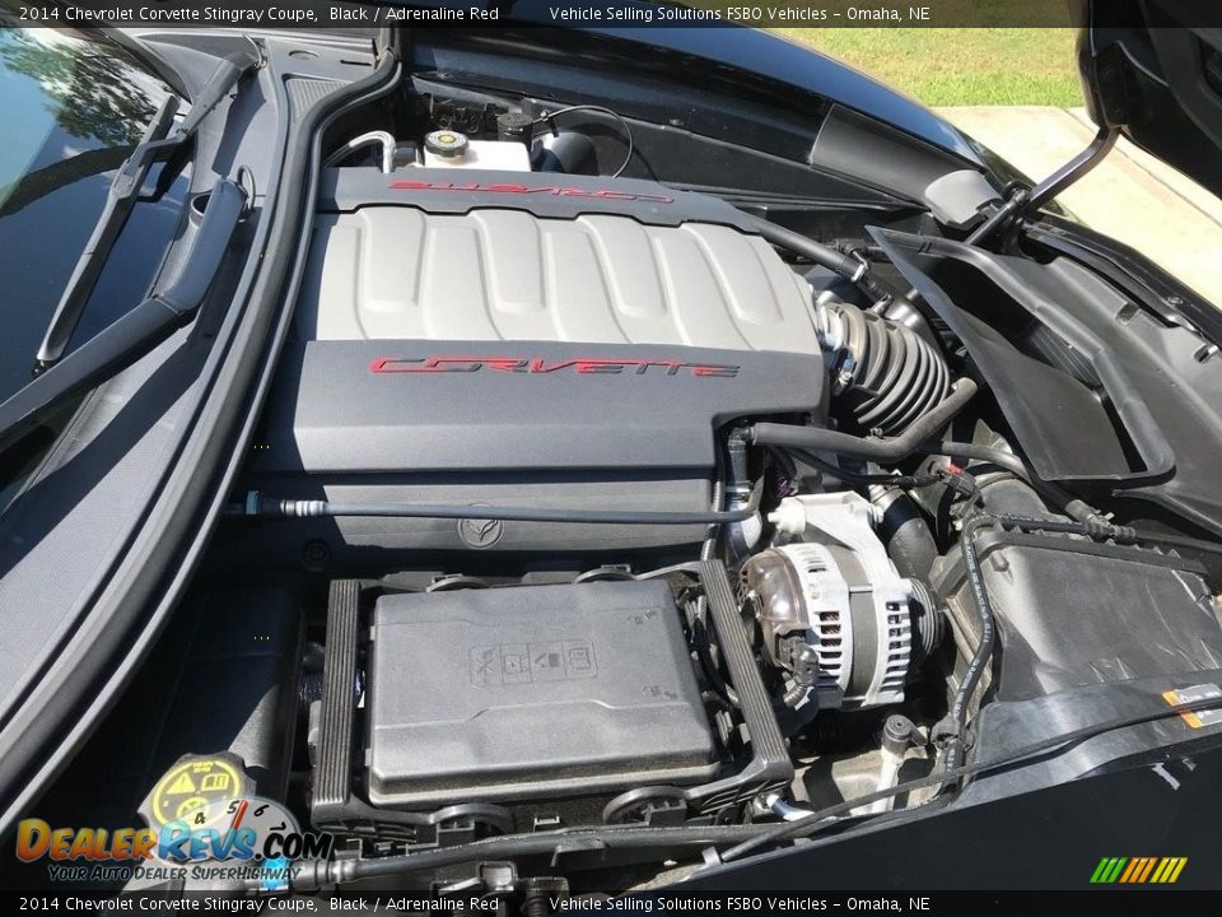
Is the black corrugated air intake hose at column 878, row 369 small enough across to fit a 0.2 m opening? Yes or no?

Yes.

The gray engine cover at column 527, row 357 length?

0.48 m.

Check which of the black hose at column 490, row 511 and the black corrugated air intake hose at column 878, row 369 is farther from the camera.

The black corrugated air intake hose.

